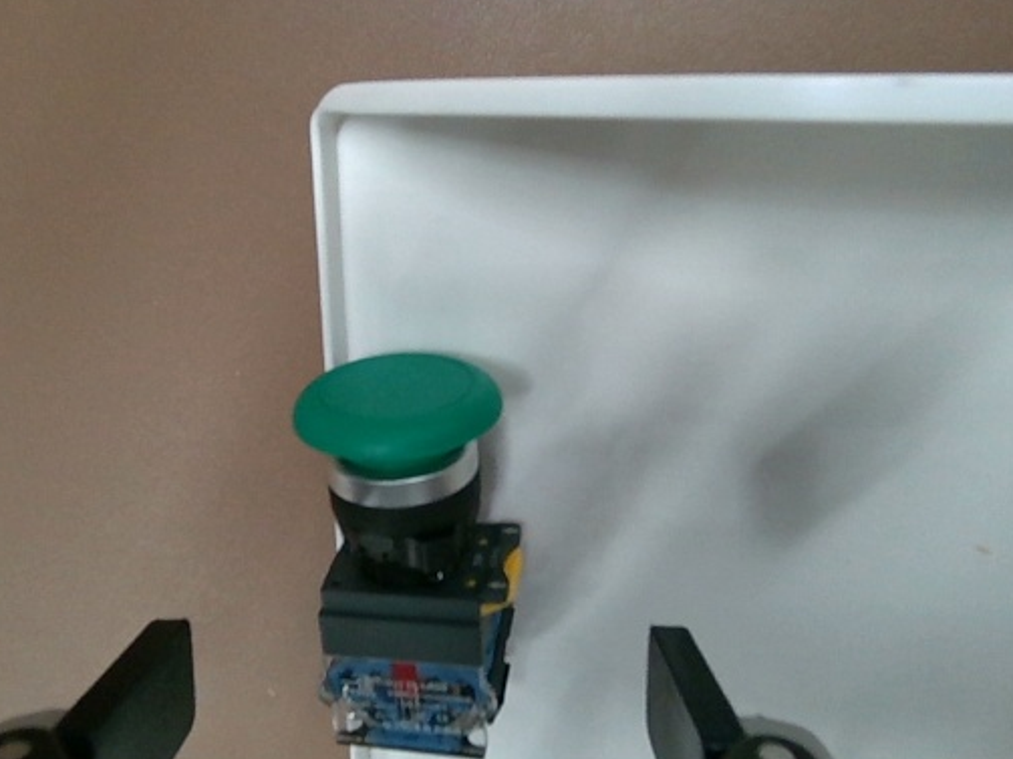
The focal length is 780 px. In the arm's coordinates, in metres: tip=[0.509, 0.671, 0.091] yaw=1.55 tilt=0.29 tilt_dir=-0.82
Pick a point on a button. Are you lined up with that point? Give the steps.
Button: at (407, 556)
Where the gripper would land: (427, 644)
Error right in the image ≈ -0.002 m
Error up in the image ≈ 0.025 m
Image right, in the arm's axes = (cos(yaw), sin(yaw)) = (cos(1.55), sin(1.55)) = (0.021, 1.000)
Image up, in the arm's axes = (-sin(yaw), cos(yaw)) = (-1.000, 0.021)
Move = error right × image right + error up × image up = -0.002 × (0.021, 1.000) + 0.025 × (-1.000, 0.021) = (-0.025, -0.001) m
New position = tip + move = (0.509, 0.671) + (-0.025, -0.001) = (0.484, 0.670) m
Length of the move = √((-0.025)² + (-0.001)²) = 0.025 m
Lined up (within 0.02 m)? 0.025 ≥ 0.02, so no
